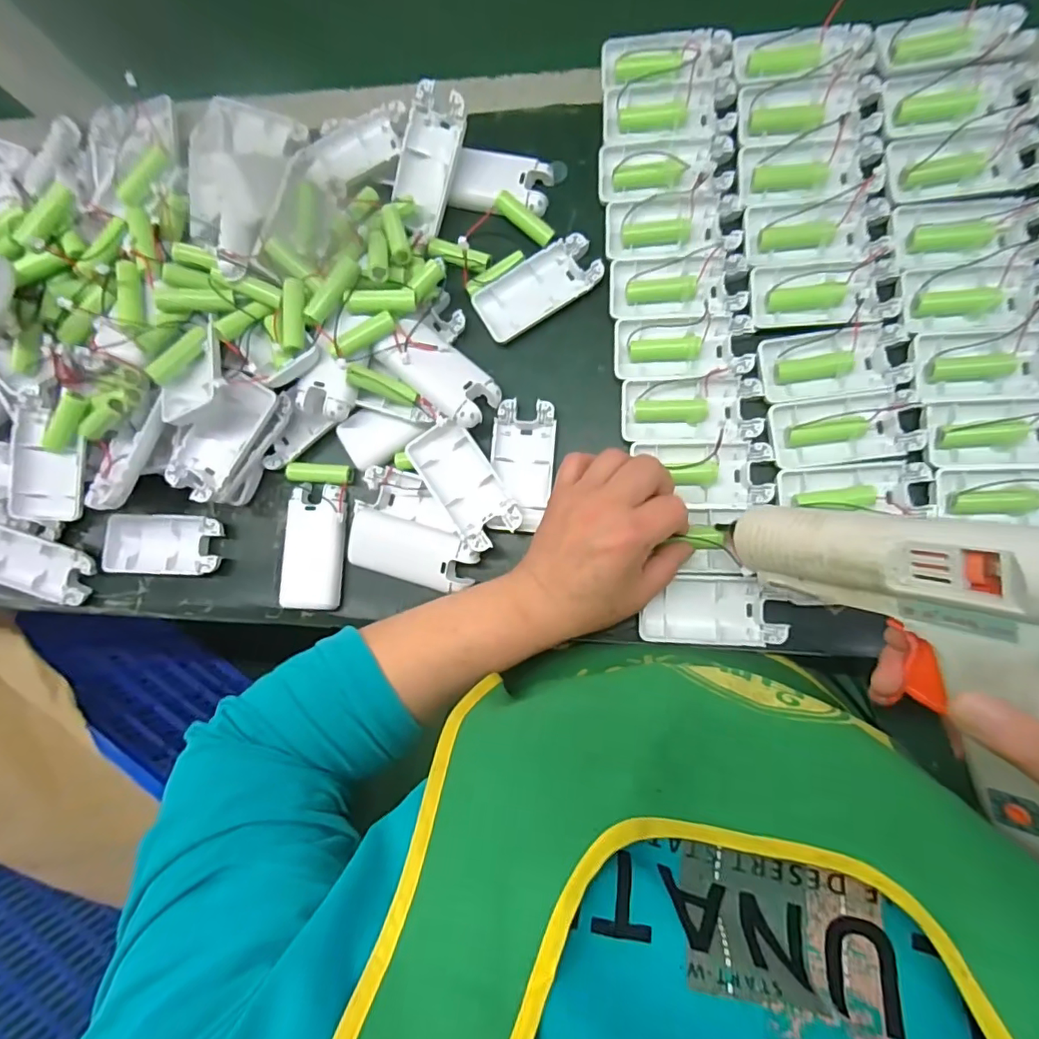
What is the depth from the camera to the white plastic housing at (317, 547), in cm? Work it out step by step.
Edge pixels: (324, 485), (313, 611)
Actual size across the line of sight ~ 9.3 cm
Size in the image = sqrt((324 - 313)**2 + (611 - 485)**2) = 126 px
Focal length ~ 550 px
Distance from the camera = focal length * actual size / size in the image = 550 * 9.3 / 126 = 40.6 cm
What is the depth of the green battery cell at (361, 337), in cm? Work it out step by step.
Edge pixels: (336, 352), (394, 318)
Actual size across the line of sight ~ 4.6 cm
Size in the image = sqrt((394 - 336)**2 + (352 - 318)**2) = 67 px
Distance from the camera = focal length * actual size / size in the image = 550 * 4.6 / 67 = 37.8 cm
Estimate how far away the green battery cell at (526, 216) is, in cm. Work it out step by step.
Edge pixels: (495, 198), (552, 241)
Actual size across the line of sight ~ 5.4 cm
Size in the image = sqrt((552 - 495)**2 + (241 - 198)**2) = 71 px
Distance from the camera = focal length * actual size / size in the image = 550 * 5.4 / 71 = 41.8 cm
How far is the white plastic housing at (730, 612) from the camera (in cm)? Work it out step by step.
Edge pixels: (655, 597), (822, 606)
Actual size across the line of sight ~ 11.3 cm
Size in the image = sqrt((822 - 655)**2 + (606 - 597)**2) = 167 px
Distance from the camera = focal length * actual size / size in the image = 550 * 11.3 / 167 = 37.2 cm
